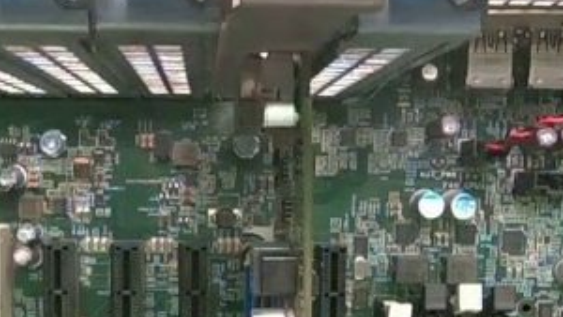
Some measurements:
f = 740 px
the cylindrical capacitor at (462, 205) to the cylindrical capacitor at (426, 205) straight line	1 cm
